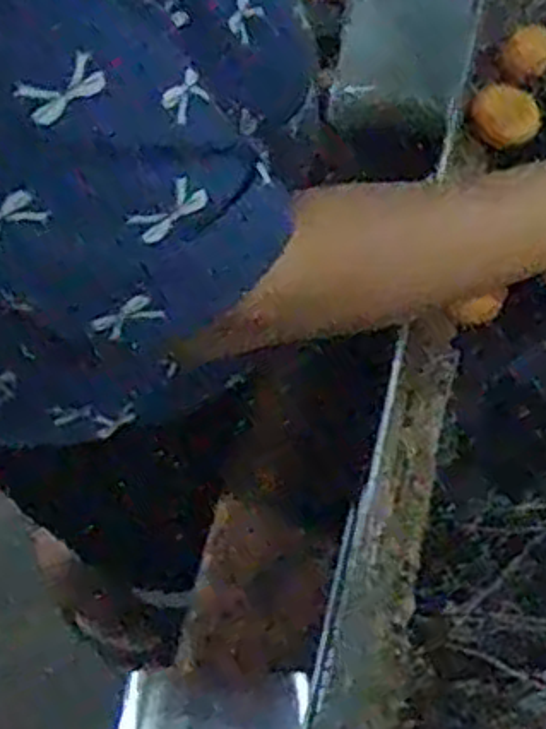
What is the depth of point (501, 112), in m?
0.756
